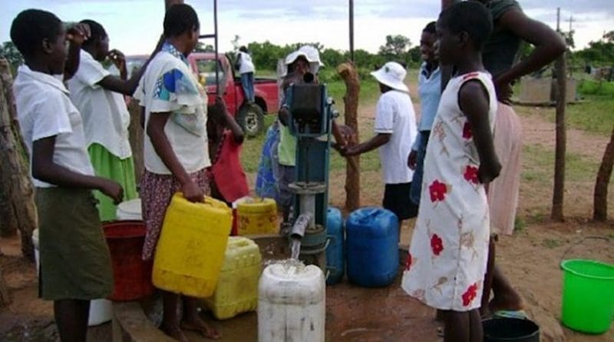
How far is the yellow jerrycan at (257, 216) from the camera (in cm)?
410.5
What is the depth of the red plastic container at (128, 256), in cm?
294.3
